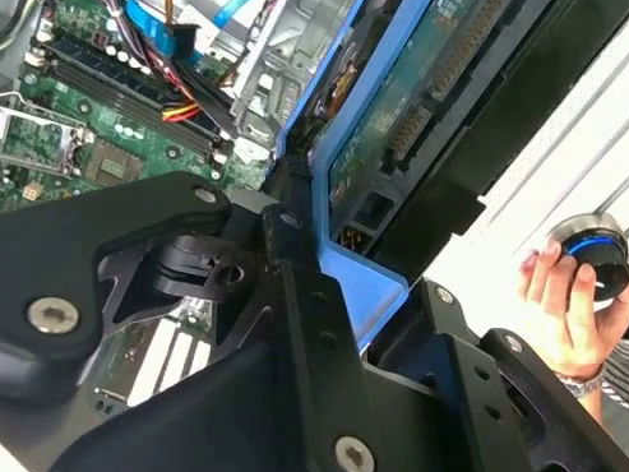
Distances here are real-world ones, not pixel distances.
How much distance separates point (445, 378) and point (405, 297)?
0.03 metres

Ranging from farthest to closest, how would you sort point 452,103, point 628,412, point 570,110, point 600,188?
point 628,412, point 600,188, point 570,110, point 452,103

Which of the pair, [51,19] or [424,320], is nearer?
[424,320]

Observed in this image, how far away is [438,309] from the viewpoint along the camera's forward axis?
0.12 meters

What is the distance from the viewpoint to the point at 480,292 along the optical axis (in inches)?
19.83

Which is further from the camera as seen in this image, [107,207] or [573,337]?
[573,337]

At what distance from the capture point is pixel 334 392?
7.1 cm

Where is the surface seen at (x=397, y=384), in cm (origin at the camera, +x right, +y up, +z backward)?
(1.5, -2.6, -8.9)

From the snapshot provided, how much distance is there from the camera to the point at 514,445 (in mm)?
79

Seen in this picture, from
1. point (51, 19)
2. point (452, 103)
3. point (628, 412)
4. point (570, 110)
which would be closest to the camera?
point (452, 103)

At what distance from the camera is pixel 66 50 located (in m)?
0.35

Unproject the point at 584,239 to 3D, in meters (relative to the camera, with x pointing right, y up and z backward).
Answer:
(0.235, -0.003, -0.442)

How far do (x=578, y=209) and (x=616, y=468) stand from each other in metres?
0.42

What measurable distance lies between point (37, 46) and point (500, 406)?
0.38 m

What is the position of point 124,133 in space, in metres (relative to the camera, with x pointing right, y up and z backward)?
(-0.152, 0.082, -0.401)

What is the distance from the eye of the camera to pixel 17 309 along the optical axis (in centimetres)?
6.3

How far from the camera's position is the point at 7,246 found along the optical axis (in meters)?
0.07

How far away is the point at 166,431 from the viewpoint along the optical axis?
62 millimetres

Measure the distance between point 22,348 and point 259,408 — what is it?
0.103 feet

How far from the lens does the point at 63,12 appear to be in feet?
1.17

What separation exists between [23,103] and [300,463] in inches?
15.89

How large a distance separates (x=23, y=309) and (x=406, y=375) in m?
0.08

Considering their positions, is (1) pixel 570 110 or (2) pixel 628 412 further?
(2) pixel 628 412
